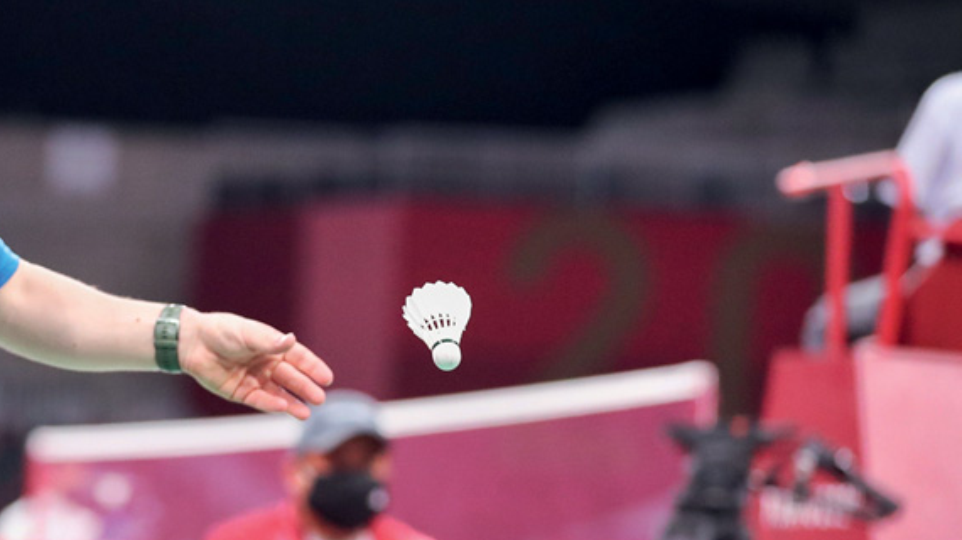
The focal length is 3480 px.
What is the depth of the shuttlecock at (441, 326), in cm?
421.9
